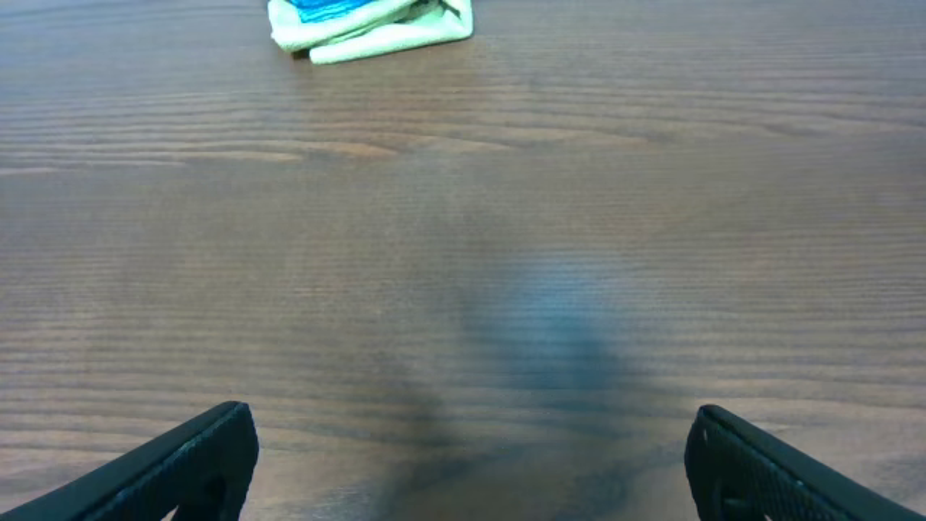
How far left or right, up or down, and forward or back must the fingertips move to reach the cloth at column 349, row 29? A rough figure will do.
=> left: 3 inches; up: 3 inches; forward: 13 inches
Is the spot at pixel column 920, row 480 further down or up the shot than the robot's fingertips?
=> down
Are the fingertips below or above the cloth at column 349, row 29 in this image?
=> below
